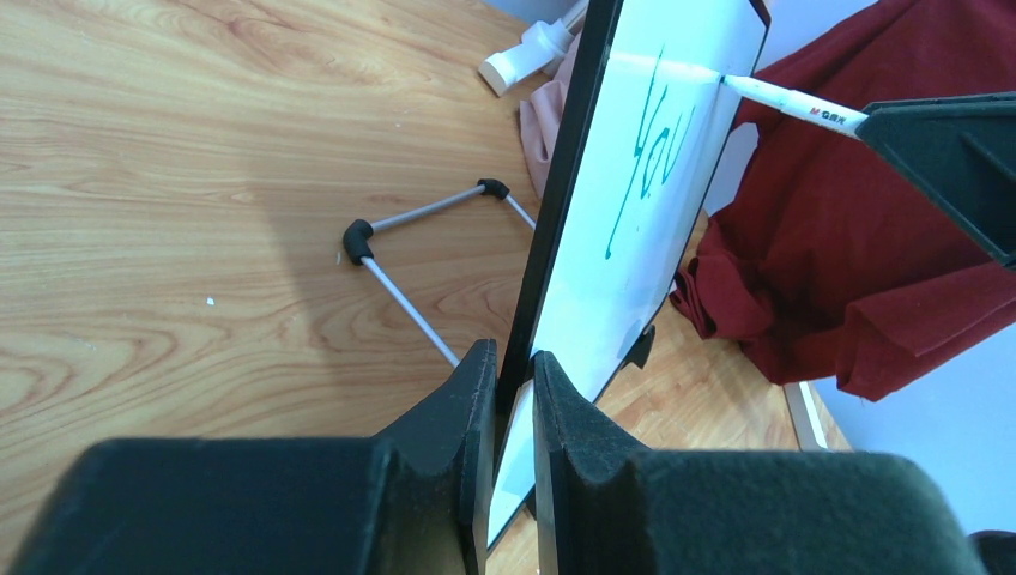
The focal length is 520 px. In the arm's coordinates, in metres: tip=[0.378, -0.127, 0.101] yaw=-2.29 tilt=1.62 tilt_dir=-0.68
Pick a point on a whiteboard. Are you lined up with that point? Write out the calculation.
Whiteboard: at (647, 125)
Going straight down, the gripper lands at: (514, 357)
Error right in the picture ≈ 0.001 m
Error up in the picture ≈ 0.054 m
Picture right, in the arm's axes = (cos(yaw), sin(yaw)) = (cos(-2.29), sin(-2.29)) = (-0.659, -0.752)
Picture up, in the arm's axes = (-sin(yaw), cos(yaw)) = (0.752, -0.659)
Move = error right × picture right + error up × picture up = 0.001 × (-0.659, -0.752) + 0.054 × (0.752, -0.659) = (0.040, -0.036) m
Target = tip + move = (0.378, -0.127) + (0.040, -0.036) = (0.418, -0.163) m
Length of the move = √(0.040² + (-0.036)²) = 0.054 m
Lined up (within 0.02 m)? 0.054 ≥ 0.02, so no
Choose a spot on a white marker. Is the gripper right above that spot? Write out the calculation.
White marker: at (816, 110)
Going straight down, the gripper lands at: (514, 357)
Error right in the picture ≈ 0.091 m
Error up in the picture ≈ 0.126 m
Picture right, in the arm's axes = (cos(yaw), sin(yaw)) = (cos(-2.29), sin(-2.29)) = (-0.659, -0.752)
Picture up, in the arm's axes = (-sin(yaw), cos(yaw)) = (0.752, -0.659)
Move = error right × picture right + error up × picture up = 0.091 × (-0.659, -0.752) + 0.126 × (0.752, -0.659) = (0.035, -0.151) m
Target = tip + move = (0.378, -0.127) + (0.035, -0.151) = (0.413, -0.278) m
Length of the move = √(0.035² + (-0.151)²) = 0.155 m
Lined up (within 0.02 m)? 0.155 ≥ 0.02, so no
